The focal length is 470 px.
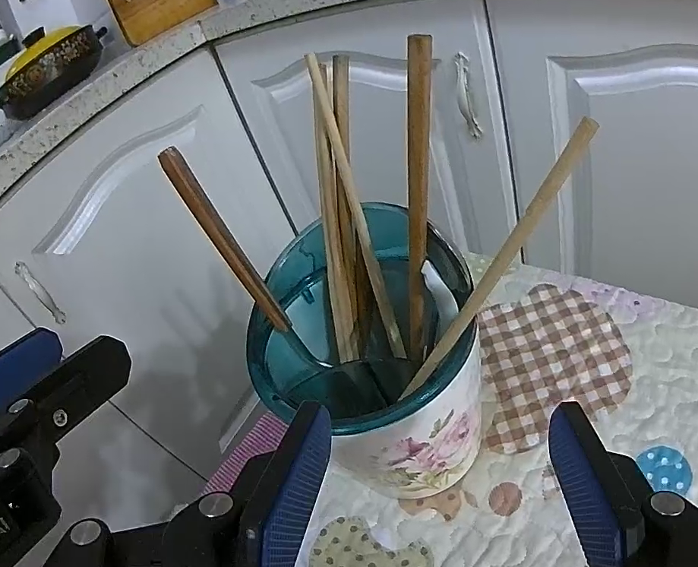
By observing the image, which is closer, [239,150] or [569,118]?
[569,118]

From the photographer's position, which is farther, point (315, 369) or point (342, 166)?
point (315, 369)

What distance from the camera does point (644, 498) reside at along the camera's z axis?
0.07 m

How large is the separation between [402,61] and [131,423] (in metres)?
0.66

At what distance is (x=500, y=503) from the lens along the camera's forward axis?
0.25m

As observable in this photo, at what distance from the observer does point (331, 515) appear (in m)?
0.28

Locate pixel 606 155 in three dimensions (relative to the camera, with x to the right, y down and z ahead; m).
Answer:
(0.279, -0.145, 0.447)

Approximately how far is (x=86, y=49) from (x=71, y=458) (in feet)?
2.45

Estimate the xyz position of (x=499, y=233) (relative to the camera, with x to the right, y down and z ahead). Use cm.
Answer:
(20.8, -7.0, 62.7)

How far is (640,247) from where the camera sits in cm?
49.8

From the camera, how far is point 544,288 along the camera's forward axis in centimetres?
35.3

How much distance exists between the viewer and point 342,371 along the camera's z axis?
26.4 cm

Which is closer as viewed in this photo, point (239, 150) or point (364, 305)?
point (364, 305)

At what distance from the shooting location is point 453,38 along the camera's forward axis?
0.45 m

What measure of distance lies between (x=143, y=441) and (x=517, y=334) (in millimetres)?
640

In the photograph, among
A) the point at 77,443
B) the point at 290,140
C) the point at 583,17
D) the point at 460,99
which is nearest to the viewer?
the point at 583,17

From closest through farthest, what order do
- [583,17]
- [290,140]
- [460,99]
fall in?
1. [583,17]
2. [460,99]
3. [290,140]

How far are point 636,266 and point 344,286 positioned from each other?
1.482ft

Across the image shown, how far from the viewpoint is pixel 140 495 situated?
0.70m

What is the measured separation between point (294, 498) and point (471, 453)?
0.20 m

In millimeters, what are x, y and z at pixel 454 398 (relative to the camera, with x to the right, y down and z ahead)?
(47, 52, 204)

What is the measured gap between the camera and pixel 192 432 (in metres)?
0.79

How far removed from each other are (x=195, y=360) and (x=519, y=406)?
2.027 feet
